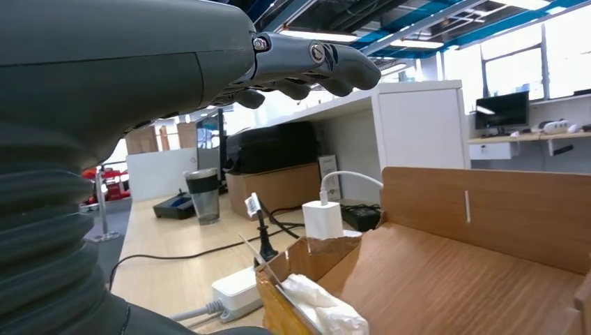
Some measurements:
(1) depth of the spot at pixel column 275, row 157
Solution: 73.7 cm
